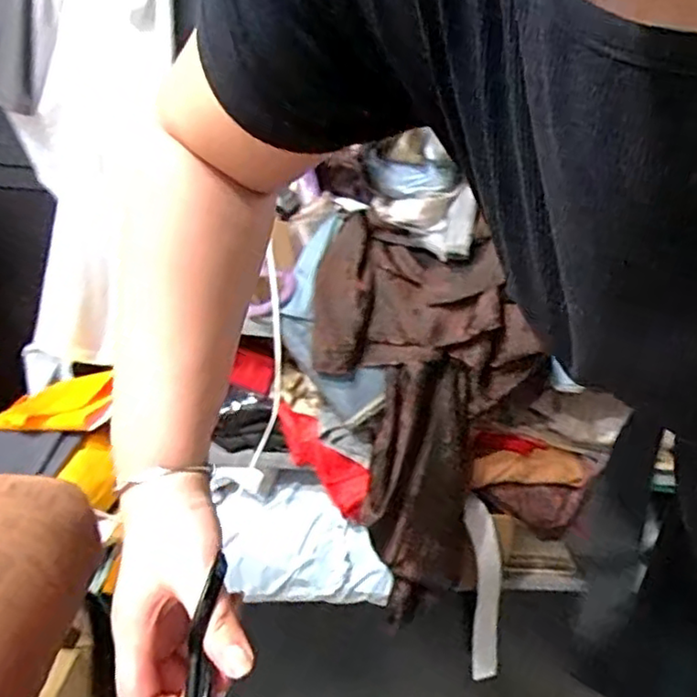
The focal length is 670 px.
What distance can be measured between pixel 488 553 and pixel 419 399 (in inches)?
14.06

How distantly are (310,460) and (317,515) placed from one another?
0.11 meters

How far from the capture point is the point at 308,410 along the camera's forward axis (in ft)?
3.88

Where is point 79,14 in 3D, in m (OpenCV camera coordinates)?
(-0.440, -0.546, 1.095)

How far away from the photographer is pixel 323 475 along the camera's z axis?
1152 mm

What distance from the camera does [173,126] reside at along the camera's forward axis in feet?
1.39

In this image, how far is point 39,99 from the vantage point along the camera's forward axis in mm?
1114

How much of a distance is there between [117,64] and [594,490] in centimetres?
114.4

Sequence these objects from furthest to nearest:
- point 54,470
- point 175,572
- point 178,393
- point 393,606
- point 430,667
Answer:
point 430,667 > point 393,606 > point 54,470 > point 178,393 > point 175,572

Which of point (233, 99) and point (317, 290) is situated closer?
point (233, 99)

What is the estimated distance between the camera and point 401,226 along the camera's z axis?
1.08 metres

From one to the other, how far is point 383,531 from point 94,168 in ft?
2.71

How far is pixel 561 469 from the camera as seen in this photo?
1.18 m

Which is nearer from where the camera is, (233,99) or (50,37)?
(233,99)

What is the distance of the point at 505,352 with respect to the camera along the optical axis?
1.04 meters

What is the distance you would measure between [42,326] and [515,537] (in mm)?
930

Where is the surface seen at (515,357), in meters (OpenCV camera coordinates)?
(0.260, 0.014, 1.043)

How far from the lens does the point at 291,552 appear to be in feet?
3.79

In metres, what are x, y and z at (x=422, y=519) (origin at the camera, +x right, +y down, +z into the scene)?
(0.121, 0.279, 1.099)

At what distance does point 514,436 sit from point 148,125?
2.945 ft

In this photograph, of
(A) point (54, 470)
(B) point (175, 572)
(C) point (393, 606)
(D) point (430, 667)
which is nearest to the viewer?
(B) point (175, 572)

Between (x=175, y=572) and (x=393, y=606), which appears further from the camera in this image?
(x=393, y=606)

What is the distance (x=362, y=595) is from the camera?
1.18 m
